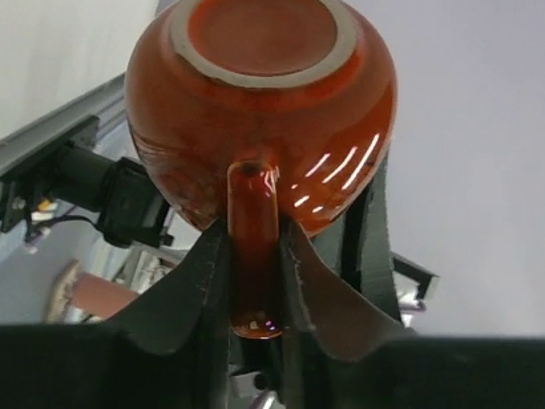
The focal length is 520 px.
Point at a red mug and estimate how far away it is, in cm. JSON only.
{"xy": [261, 82], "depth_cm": 13.4}
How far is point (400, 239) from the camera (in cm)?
87.8
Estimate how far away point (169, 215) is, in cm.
55.3
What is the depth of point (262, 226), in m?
0.123
